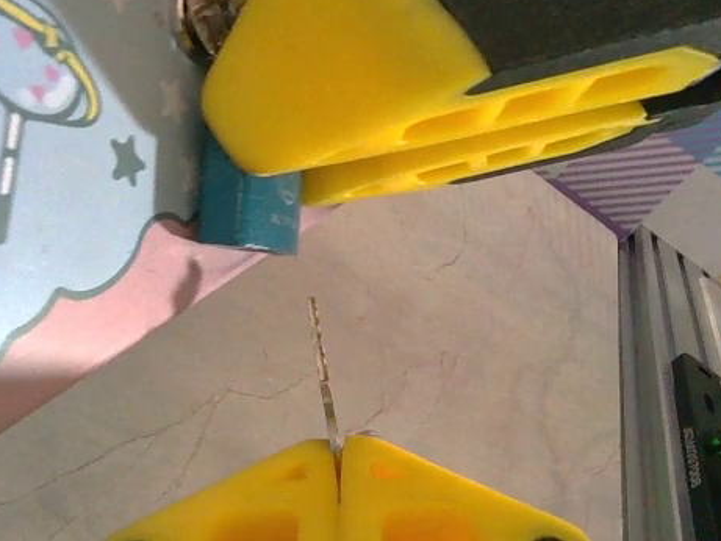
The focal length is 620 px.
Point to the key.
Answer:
(321,363)

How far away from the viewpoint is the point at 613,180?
1.921 ft

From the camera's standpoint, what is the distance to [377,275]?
295 millimetres

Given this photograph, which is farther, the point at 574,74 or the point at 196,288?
the point at 196,288

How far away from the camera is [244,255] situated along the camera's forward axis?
104mm

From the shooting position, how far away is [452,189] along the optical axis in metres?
0.412

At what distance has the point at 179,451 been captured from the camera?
17.8 cm

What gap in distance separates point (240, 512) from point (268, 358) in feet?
0.491

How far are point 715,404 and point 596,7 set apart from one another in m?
0.374

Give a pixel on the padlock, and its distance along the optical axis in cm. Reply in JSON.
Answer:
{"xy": [252, 196], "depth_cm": 9.0}

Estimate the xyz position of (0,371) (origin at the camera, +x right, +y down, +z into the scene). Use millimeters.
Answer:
(-39, 11, 65)

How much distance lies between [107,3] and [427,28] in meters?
0.039

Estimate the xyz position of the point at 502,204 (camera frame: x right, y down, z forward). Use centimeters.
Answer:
(10.2, -4.8, 44.5)

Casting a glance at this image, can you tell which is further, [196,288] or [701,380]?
[701,380]

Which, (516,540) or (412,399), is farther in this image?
(412,399)

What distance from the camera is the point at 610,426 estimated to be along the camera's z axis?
313 millimetres

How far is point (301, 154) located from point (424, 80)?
2.1cm

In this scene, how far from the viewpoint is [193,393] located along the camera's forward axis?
0.194 m

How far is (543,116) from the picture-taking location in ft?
0.281
